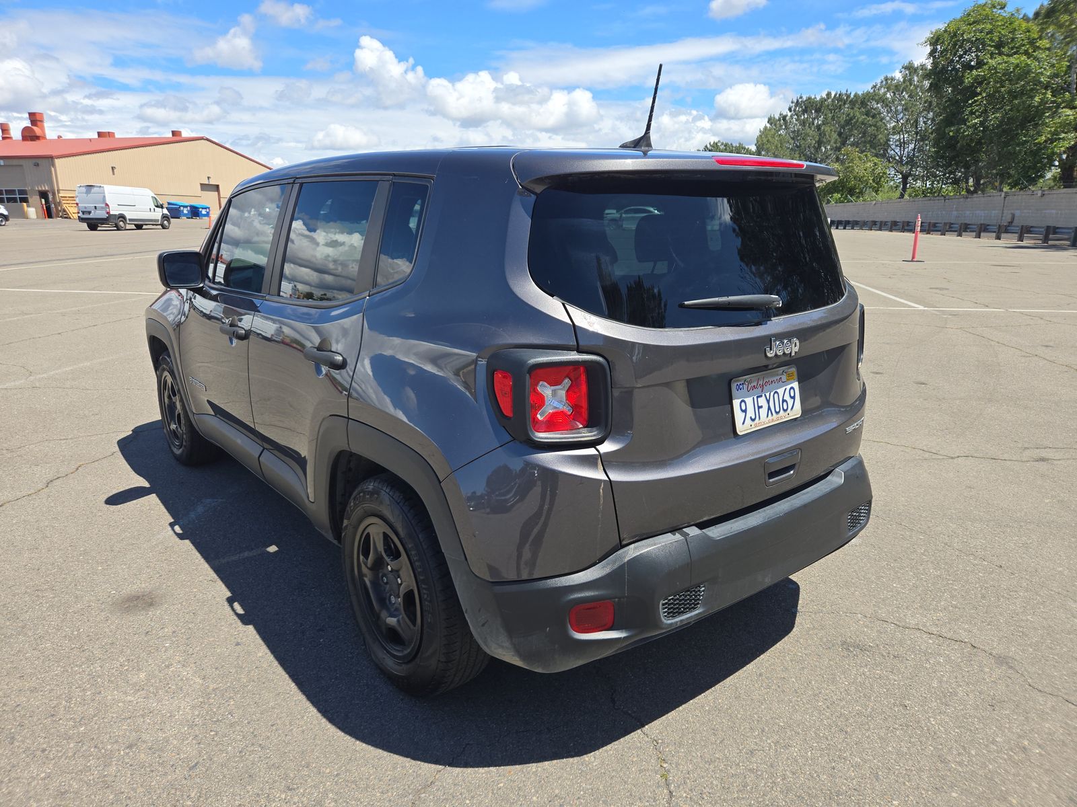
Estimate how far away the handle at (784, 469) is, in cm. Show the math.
Endpoints: (764, 471), (800, 458)
Real size ~ 10.4 cm
Apparent size = sqrt((800 - 764)**2 + (471 - 458)**2) = 38 px
Focal length ~ 710 px
Distance = focal length * real size / apparent size = 710 * 10.4 / 38 = 194.3 cm
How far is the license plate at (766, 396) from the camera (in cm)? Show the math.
Endpoints: (732, 408), (799, 393)
Real size ~ 19.1 cm
Apparent size = sqrt((799 - 732)**2 + (408 - 393)**2) = 69 px
Distance = focal length * real size / apparent size = 710 * 19.1 / 69 = 196.5 cm
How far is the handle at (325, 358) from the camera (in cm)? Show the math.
Endpoints: (303, 350), (346, 365)
Real size ~ 13.4 cm
Apparent size = sqrt((346 - 303)**2 + (365 - 350)**2) = 46 px
Distance = focal length * real size / apparent size = 710 * 13.4 / 46 = 206.8 cm
